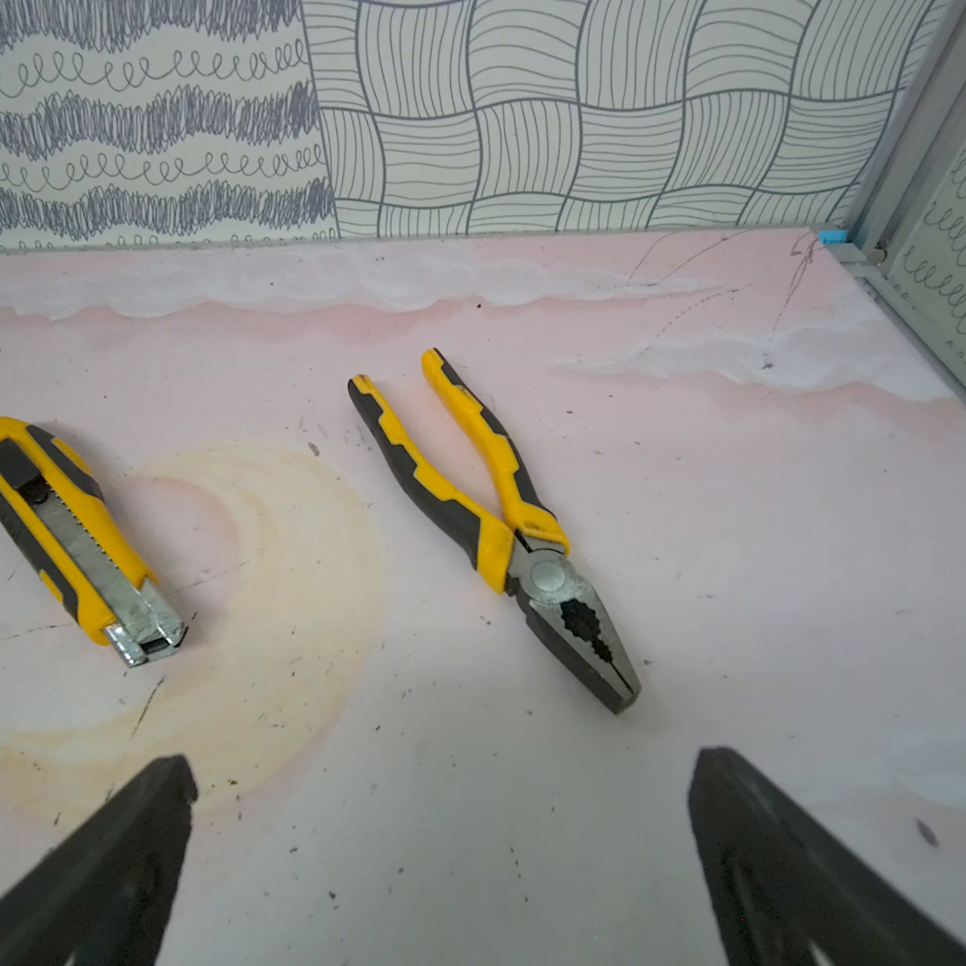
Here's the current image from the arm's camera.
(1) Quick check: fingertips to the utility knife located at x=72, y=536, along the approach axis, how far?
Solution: 11.4 centimetres
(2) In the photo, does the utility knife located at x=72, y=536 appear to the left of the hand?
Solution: yep
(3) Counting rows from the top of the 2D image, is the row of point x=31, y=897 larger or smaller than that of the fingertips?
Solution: larger
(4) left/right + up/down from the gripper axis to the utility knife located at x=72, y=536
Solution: left 14.2 centimetres / down 2.6 centimetres
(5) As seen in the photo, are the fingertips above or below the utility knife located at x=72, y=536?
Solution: below
